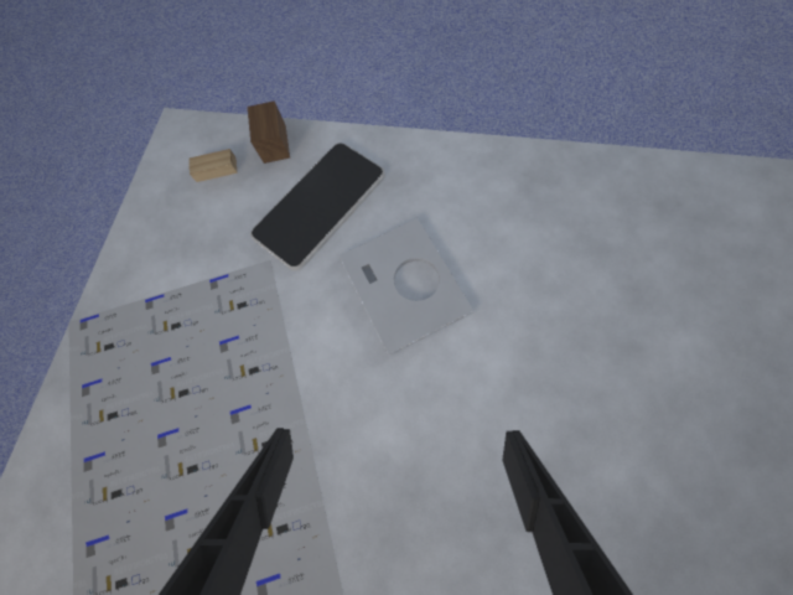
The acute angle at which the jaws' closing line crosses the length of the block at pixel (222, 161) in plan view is 13°.
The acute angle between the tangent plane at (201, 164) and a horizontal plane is 1°.
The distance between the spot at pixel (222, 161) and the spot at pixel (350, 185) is 0.145 meters.
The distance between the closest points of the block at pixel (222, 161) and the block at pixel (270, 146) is 0.031 meters.
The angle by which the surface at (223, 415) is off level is 0°.
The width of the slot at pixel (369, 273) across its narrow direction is 0.009 meters.
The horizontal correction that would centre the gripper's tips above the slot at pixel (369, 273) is 0.147 meters.
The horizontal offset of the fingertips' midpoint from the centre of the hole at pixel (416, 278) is 0.135 meters.
